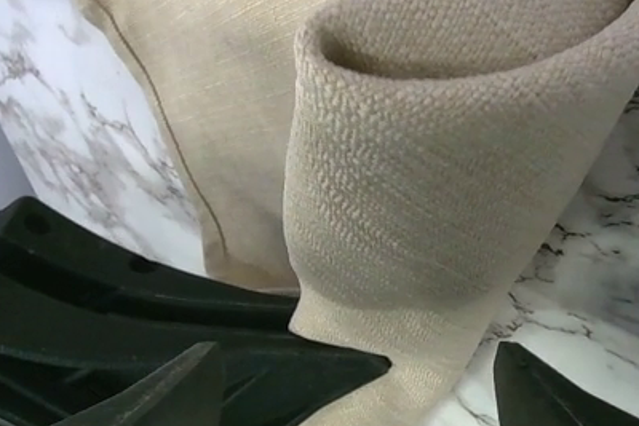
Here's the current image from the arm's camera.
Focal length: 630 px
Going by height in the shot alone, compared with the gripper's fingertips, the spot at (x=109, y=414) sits lower.
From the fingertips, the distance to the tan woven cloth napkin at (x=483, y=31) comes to 8.2 centimetres.
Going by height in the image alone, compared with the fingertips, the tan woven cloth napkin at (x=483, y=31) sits higher.
